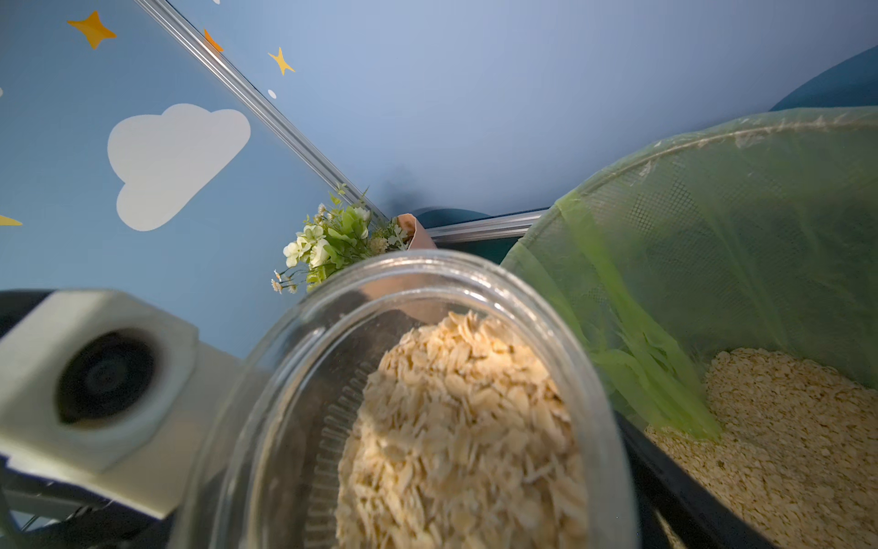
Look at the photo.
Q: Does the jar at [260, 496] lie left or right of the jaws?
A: left
